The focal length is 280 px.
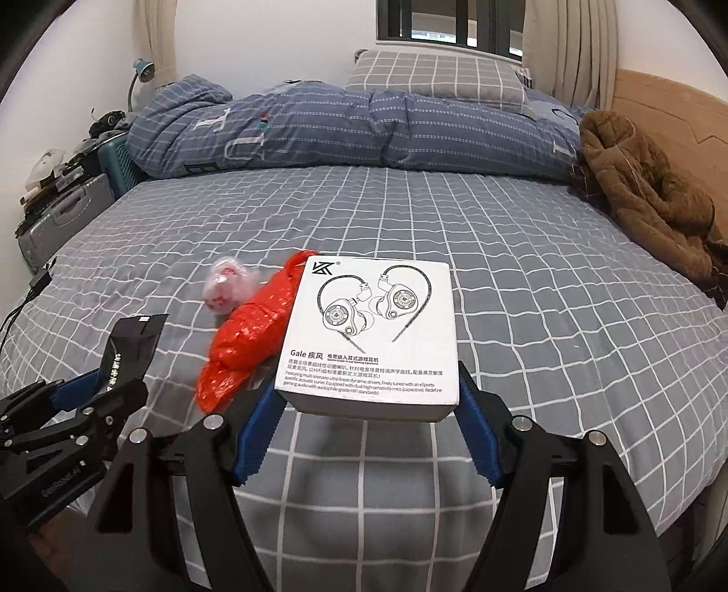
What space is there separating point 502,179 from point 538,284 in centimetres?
52.1

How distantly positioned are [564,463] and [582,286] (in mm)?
353

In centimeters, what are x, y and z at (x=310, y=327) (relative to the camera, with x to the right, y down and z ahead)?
(-2.5, 1.2, 11.3)

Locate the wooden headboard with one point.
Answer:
[674, 109]

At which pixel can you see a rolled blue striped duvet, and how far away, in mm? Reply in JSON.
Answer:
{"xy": [364, 132], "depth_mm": 639}

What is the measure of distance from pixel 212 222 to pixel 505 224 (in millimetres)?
551

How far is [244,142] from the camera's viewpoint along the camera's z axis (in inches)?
26.73

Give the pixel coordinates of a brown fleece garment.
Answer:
[646,196]

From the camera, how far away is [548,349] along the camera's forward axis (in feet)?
0.795

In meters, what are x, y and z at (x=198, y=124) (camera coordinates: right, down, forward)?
(-0.582, -0.584, 0.682)

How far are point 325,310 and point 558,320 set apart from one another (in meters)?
0.281

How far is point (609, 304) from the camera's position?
281mm

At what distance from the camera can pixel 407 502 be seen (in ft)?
0.469

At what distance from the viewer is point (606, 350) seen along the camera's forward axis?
0.231 meters

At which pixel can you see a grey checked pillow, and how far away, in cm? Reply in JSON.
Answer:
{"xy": [437, 78], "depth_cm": 69.1}

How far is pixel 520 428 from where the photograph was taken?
2.69 inches

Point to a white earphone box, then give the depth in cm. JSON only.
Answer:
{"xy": [373, 333], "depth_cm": 11.2}

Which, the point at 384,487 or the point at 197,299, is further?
the point at 197,299

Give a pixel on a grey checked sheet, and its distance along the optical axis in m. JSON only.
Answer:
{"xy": [523, 255], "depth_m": 0.368}

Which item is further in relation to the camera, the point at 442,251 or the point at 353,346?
the point at 442,251

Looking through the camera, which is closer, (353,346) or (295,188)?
(353,346)

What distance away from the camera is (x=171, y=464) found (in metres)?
0.054

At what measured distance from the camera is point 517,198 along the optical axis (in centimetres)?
58.8
